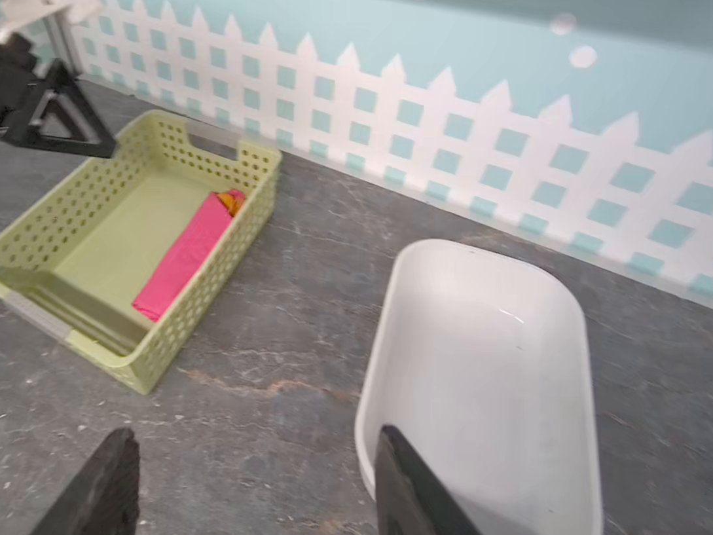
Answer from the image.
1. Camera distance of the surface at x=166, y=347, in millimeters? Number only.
395
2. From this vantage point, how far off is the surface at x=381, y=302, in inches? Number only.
19.9
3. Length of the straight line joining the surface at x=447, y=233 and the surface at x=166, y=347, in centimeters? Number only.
35.7
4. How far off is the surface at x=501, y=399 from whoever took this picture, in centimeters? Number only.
46.4
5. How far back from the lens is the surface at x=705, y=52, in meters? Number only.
0.444
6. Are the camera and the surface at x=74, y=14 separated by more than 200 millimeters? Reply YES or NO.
YES
